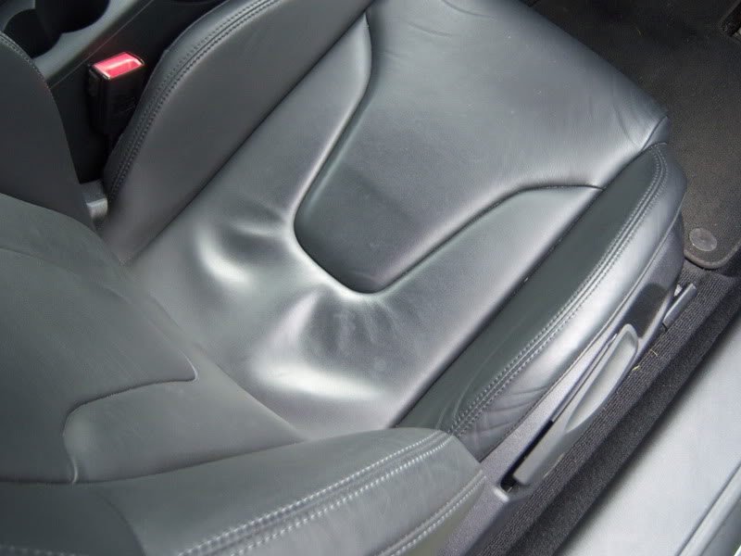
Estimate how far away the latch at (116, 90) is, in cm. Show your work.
Endpoints: (119, 53), (113, 138)
Actual size: about 9.2 cm
Apparent size = sqrt((119 - 113)^2 + (138 - 53)^2) = 85 px
Focal length: about 770 px
Depth = focal length * actual size / apparent size = 770 * 9.2 / 85 = 83.3 cm
